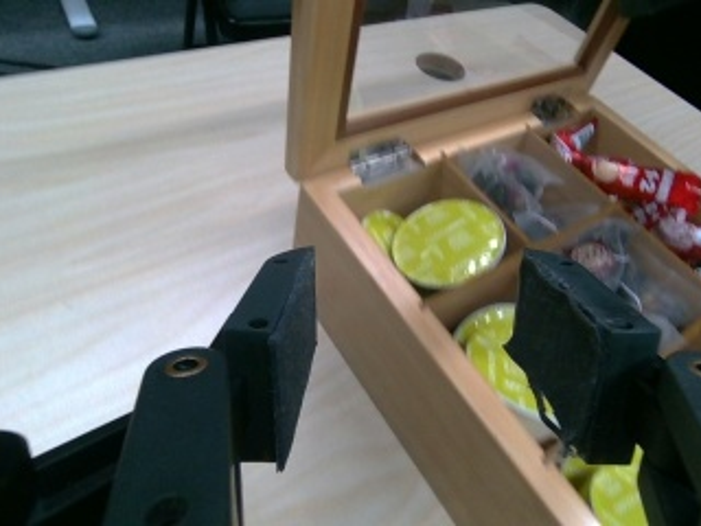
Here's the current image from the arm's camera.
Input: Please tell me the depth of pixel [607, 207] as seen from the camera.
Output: 24.3 centimeters
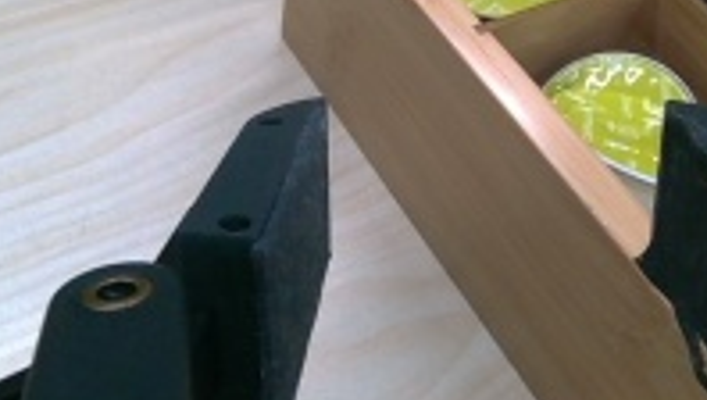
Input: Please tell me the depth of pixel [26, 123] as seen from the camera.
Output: 25.0 centimeters
